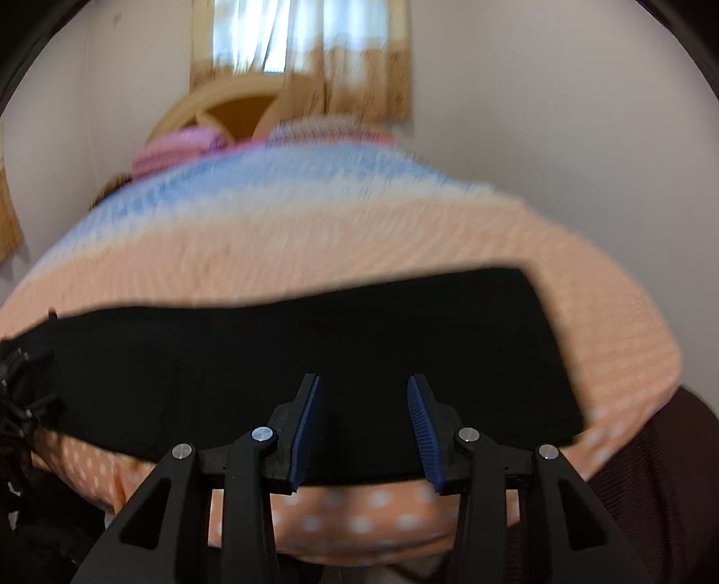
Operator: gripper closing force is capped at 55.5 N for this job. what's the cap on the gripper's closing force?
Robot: 55.5 N
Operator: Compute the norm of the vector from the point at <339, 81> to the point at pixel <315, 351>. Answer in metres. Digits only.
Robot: 1.830
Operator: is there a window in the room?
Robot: yes, there's a window at the back.
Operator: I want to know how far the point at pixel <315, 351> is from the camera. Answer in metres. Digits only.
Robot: 0.184
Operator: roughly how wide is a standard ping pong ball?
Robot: about 40 mm across
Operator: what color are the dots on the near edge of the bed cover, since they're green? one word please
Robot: white
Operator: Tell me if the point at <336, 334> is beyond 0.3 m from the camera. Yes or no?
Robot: no
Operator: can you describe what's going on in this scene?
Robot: it's a bedroom with pale walls, and a bed with a patterned cover in blue, white and peach. a piece of black fabric is spread across the near end of the bed, with a dark two-fingered gripper in front of it. at the back there are pillows, a curved wooden headboard and a curtained window.
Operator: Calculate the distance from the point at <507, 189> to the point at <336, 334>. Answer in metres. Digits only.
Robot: 1.634
